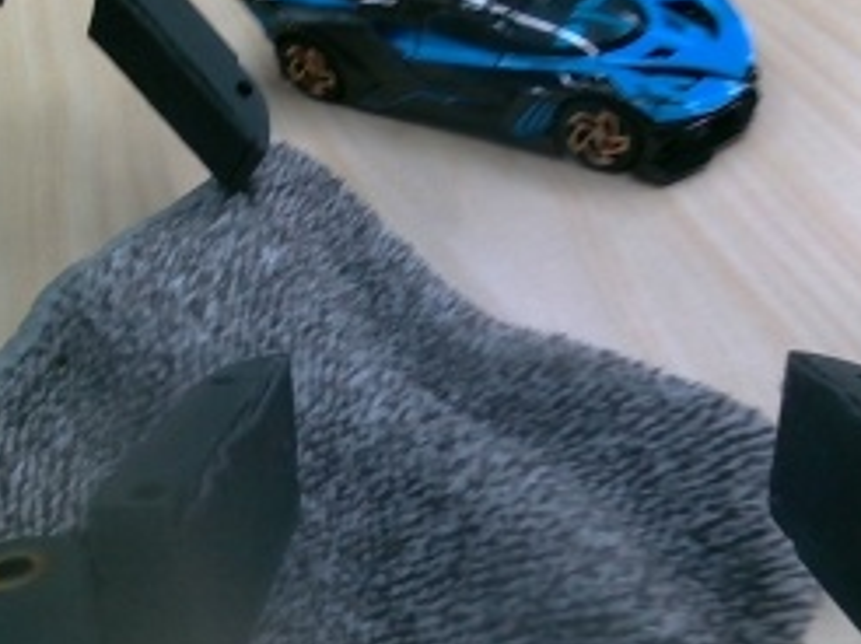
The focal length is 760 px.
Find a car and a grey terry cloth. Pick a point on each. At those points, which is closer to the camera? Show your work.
Car: pixel (561, 50), depth ≈ 19.8 cm
Grey terry cloth: pixel (540, 603), depth ≈ 9.2 cm
Comparison: 9.2 < 19.8
Answer: grey terry cloth
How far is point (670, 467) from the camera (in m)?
0.103
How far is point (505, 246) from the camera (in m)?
0.192
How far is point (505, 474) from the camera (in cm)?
10.2
